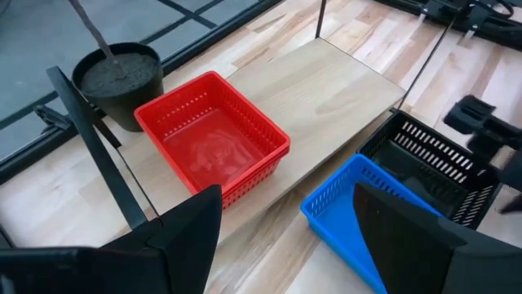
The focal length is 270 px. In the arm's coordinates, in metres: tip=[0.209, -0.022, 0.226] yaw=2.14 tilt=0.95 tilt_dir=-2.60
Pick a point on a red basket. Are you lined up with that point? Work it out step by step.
Red basket: pixel (211, 134)
Spot straight below the gripper: (265, 282)
Gap right in the picture ≈ -0.074 m
Gap up in the picture ≈ 0.172 m
Picture right, in the arm's axes = (cos(yaw), sin(yaw)) = (cos(2.14), sin(2.14)) = (-0.539, 0.842)
Picture up, in the arm's axes = (-sin(yaw), cos(yaw)) = (-0.842, -0.539)
Move = gap right · picture right + gap up · picture up = -0.074 · (-0.539, 0.842) + 0.172 · (-0.842, -0.539) = (-0.105, -0.155) m
New position = tip + move = (0.209, -0.022) + (-0.105, -0.155) = (0.104, -0.177) m
Distance to move = √((-0.105)² + (-0.155)²) = 0.187 m
Lined up (within 0.02 m)? 0.187 ≥ 0.02, so no
